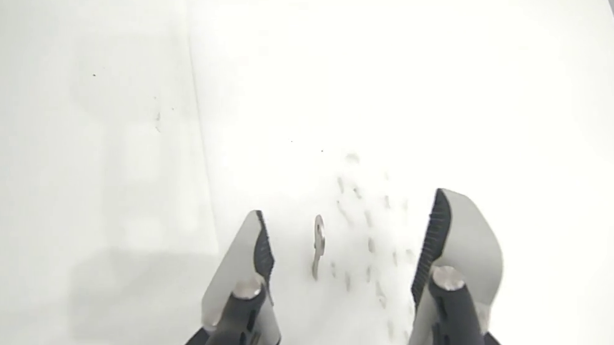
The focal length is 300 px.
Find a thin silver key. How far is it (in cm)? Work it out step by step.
Location: (318, 248)
Endpoints: (317, 279), (320, 215)
Apparent span = √((320 - 317)² + (279 - 215)²) = 64 px
Actual span ≈ 3.2 cm
Depth = focal length × actual span / apparent span = 300 × 3.2 / 64 = 15.0 cm
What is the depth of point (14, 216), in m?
0.117
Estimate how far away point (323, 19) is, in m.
0.178
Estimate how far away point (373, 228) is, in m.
0.164
